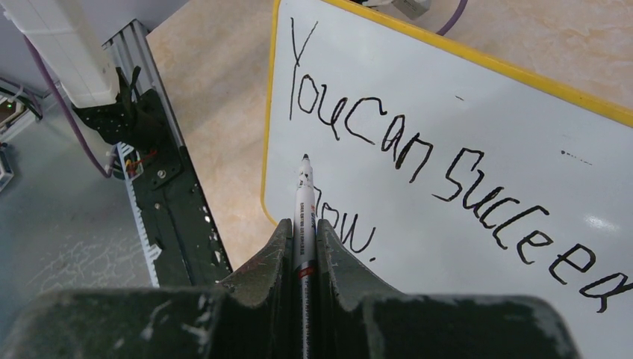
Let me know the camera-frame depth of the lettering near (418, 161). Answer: Approximately 238 mm.
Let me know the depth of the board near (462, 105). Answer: Approximately 200 mm.
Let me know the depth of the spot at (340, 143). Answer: Approximately 285 mm.
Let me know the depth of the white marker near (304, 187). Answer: Approximately 160 mm.
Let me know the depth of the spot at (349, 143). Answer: Approximately 278 mm.
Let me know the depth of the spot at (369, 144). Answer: Approximately 263 mm.
